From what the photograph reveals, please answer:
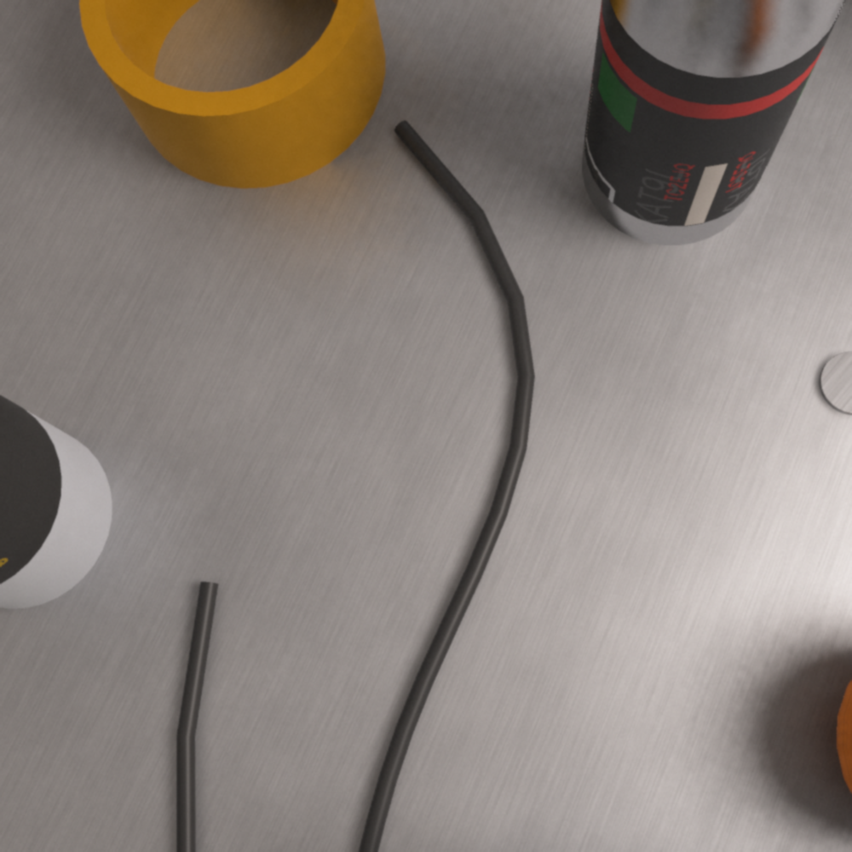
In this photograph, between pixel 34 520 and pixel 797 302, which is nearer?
pixel 34 520

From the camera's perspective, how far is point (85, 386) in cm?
35.7

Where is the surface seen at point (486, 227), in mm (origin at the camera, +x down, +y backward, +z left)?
(-66, -353, -20)

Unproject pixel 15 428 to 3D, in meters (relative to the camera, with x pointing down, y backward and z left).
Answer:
(0.001, -0.285, 0.110)

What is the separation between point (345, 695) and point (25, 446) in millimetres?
120

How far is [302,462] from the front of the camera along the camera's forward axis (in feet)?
1.130

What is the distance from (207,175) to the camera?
0.365 metres

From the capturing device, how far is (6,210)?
0.376m

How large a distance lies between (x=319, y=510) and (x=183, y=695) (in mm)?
70

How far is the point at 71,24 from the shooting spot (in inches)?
15.45

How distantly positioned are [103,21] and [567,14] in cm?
15.8

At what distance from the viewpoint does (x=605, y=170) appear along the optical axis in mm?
329

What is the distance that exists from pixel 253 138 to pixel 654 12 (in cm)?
14.2

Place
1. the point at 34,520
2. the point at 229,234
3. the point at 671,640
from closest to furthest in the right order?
1. the point at 34,520
2. the point at 671,640
3. the point at 229,234

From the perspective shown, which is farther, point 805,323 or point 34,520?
point 805,323

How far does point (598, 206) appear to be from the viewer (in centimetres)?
35.4

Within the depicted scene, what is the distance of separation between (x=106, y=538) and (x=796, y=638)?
0.712 ft

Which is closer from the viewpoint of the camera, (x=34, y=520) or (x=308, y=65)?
(x=34, y=520)

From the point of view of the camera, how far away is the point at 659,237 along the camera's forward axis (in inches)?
13.68

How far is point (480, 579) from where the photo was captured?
32.7 centimetres

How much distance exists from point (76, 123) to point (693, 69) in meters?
0.229

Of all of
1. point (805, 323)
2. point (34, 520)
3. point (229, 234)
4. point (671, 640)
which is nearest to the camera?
point (34, 520)

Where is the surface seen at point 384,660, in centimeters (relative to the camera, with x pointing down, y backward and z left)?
(7.2, -32.7, 1.3)
